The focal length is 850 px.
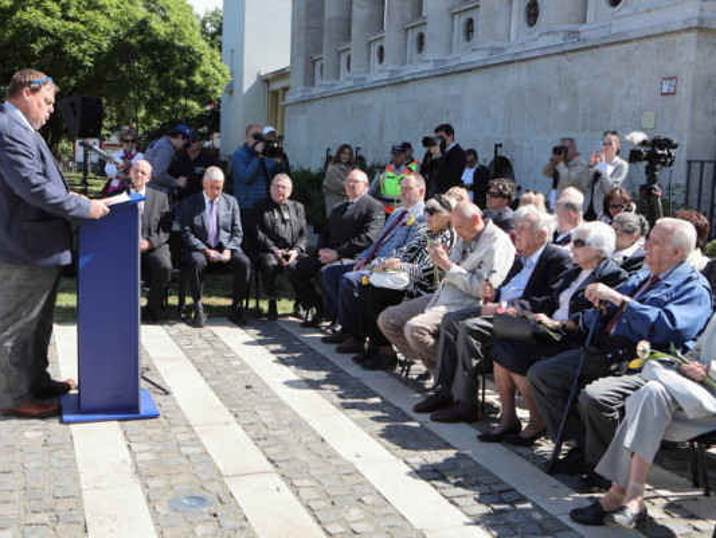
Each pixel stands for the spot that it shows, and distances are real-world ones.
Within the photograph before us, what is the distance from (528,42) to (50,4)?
622 inches

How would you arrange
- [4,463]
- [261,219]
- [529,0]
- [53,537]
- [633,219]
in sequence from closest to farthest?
[53,537] → [4,463] → [633,219] → [261,219] → [529,0]

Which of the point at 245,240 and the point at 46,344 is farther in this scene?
the point at 245,240

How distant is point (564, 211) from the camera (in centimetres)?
682

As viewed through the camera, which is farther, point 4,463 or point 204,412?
point 204,412

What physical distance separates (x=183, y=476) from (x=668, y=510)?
273 centimetres

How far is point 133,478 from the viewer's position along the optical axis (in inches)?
192

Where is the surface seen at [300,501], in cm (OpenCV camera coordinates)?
(-32, 127, 464)

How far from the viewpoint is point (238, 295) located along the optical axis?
963 cm

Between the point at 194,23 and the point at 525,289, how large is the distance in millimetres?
26753

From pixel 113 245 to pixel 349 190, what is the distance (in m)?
3.87

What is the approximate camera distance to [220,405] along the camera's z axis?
641cm

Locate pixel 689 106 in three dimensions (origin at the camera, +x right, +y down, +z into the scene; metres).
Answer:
(4.13, -2.02, 10.60)

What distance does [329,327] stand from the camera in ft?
30.9

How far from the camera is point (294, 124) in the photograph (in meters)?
27.2

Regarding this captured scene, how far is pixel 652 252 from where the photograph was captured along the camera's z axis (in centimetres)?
492

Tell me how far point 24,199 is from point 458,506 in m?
3.37

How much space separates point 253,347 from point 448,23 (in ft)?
37.6

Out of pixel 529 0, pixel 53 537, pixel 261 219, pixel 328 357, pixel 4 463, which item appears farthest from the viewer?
pixel 529 0

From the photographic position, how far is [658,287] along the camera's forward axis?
16.1ft

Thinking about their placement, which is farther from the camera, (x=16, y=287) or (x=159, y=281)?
(x=159, y=281)

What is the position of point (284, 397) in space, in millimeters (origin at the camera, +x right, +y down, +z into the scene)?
(-584, 1014, 6689)

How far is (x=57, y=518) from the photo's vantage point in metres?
4.30
